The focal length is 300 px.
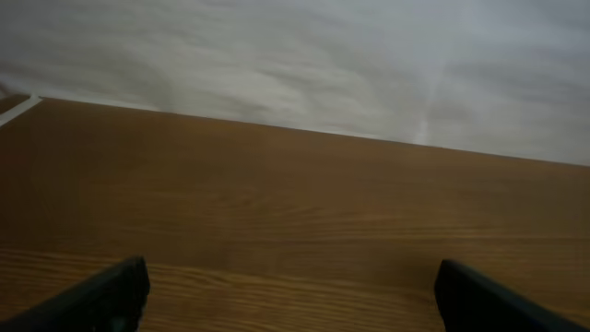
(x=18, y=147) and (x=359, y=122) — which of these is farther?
(x=359, y=122)

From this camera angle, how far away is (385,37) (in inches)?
21.57

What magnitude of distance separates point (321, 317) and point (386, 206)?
21.3 cm

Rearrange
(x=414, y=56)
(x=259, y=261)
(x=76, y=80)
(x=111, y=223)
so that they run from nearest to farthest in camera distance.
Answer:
(x=259, y=261), (x=111, y=223), (x=414, y=56), (x=76, y=80)

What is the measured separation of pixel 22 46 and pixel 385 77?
71.1 cm

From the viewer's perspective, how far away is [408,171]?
534 millimetres

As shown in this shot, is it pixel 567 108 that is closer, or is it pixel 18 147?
pixel 18 147

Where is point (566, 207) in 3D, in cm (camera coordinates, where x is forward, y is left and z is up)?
(48.8, -45.8, -6.8)

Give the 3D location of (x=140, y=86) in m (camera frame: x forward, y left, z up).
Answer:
(0.610, 0.303, 0.165)

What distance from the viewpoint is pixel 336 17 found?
53.6cm

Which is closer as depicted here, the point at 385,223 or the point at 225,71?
the point at 385,223

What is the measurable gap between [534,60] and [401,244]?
0.47 metres

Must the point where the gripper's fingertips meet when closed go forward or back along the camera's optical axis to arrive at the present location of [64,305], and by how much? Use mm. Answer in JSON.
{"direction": "back", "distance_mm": 30}

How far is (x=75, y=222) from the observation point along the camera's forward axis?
0.34 metres

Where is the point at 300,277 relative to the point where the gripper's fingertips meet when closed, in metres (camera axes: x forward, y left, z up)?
(0.214, -0.012, -0.079)

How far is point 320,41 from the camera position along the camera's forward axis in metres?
0.56

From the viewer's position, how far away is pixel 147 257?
0.31 m

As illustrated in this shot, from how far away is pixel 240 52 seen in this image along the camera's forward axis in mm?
573

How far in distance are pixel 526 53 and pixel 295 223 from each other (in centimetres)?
54.2

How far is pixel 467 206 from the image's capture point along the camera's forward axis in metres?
0.46

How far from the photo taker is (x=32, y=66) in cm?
59.6

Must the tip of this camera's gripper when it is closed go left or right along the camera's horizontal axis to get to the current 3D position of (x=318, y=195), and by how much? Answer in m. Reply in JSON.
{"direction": "right", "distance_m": 0.044}

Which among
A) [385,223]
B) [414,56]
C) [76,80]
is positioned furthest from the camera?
[76,80]

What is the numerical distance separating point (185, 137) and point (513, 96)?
25.21 inches

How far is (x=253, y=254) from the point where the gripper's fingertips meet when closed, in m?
0.24

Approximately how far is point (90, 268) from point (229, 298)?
141 mm

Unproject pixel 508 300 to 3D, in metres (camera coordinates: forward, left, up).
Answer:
(0.069, -0.051, -0.031)
